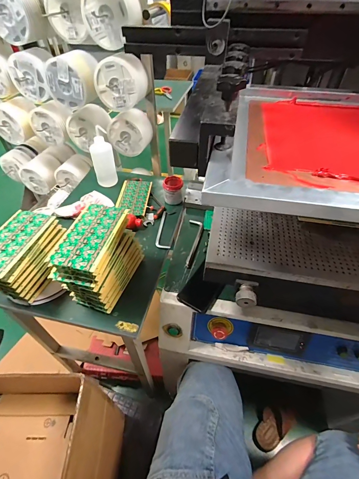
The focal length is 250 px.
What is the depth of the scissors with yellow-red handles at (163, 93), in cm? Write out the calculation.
Edges: (154, 90), (171, 96)
Physical size ≈ 10.8 cm
Apparent size = √((171 − 154)² + (96 − 90)²) = 18 px
Depth = focal length × physical size / apparent size = 250 × 10.8 / 18 = 150.0 cm
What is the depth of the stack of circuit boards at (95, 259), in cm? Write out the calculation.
Edges: (127, 209), (73, 299)
Physical size ≈ 23.8 cm
Apparent size = √((127 − 73)² + (299 − 209)²) = 105 px
Depth = focal length × physical size / apparent size = 250 × 23.8 / 105 = 56.7 cm
